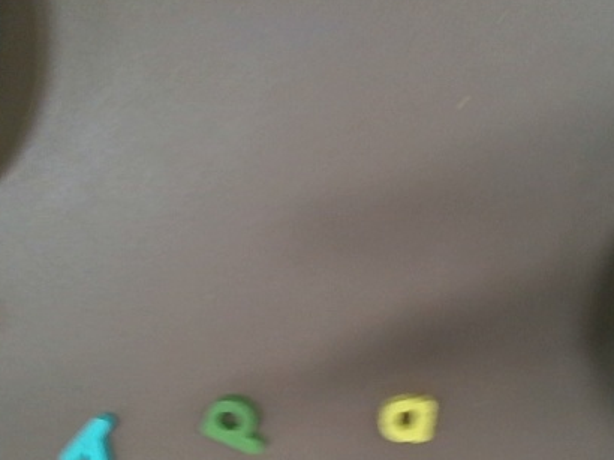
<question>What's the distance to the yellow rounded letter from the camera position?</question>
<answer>31.0 cm</answer>
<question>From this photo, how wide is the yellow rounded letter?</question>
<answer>3.1 cm</answer>
